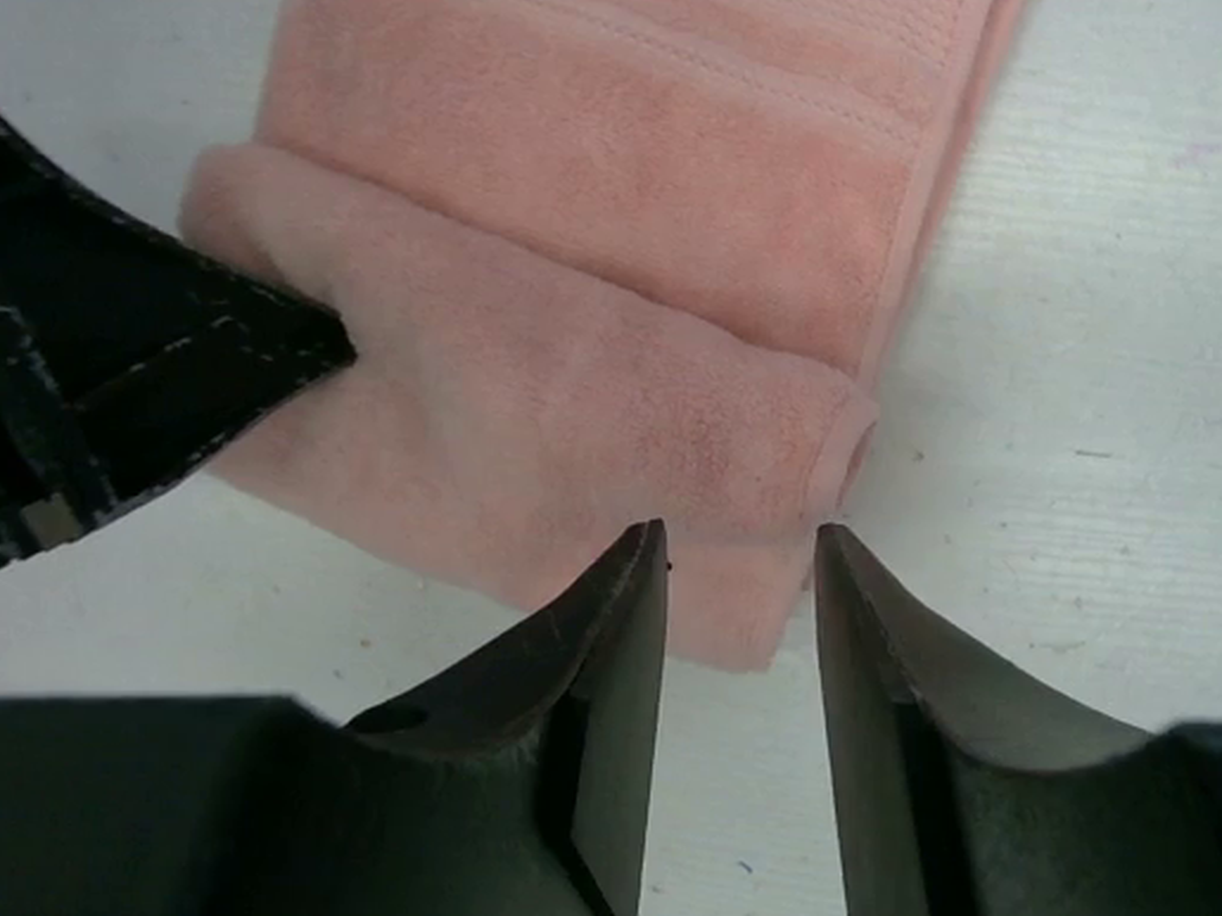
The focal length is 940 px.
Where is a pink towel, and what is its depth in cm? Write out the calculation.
Pixel: (615, 117)
Edges: (276, 46), (913, 272)
Span in the image = sqrt((913 - 276)^2 + (272 - 46)^2) = 676 px
Real span: about 17.9 cm
Depth = focal length * real span / span in the image = 940 * 17.9 / 676 = 24.9 cm
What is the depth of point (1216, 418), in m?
0.255
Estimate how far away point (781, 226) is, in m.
0.254
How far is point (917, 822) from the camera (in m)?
0.061
